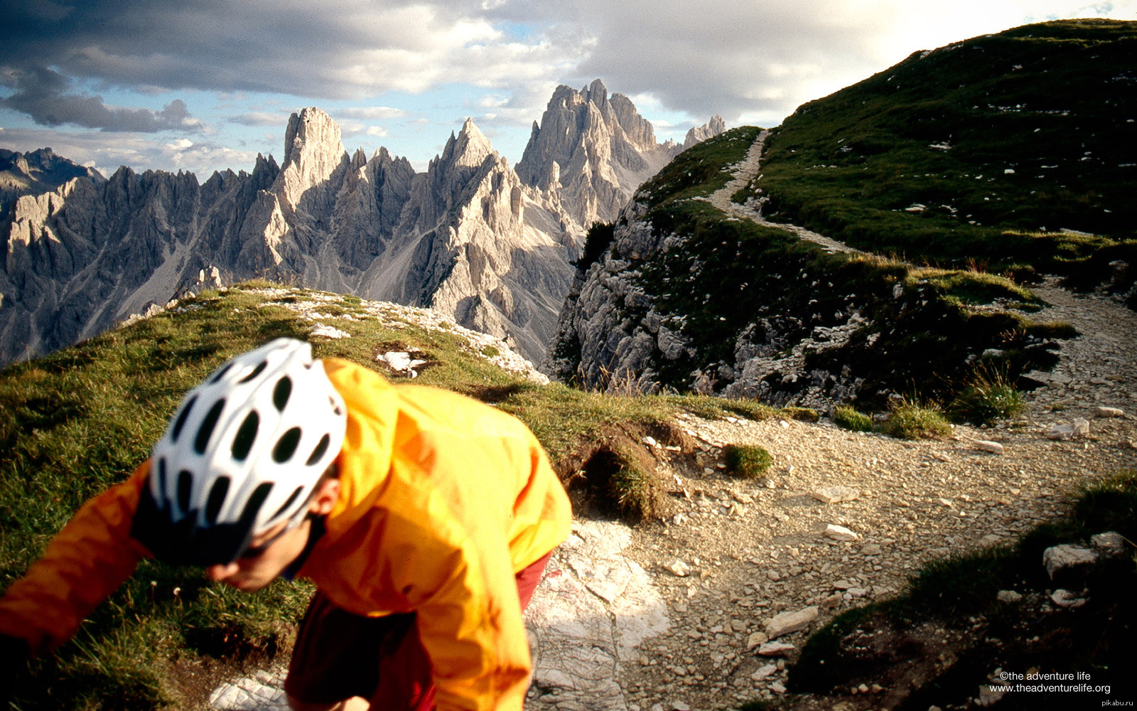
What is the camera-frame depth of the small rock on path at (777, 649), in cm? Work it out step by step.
Edge pixels: (755, 649), (795, 649)
Physical size across the view: about 38.1 cm
Size in pixels = 795 - 755 = 40 px
Focal length: about 500 px
Distance = focal length * physical size / size in pixels = 500 * 38.1 / 40 = 476.2 cm
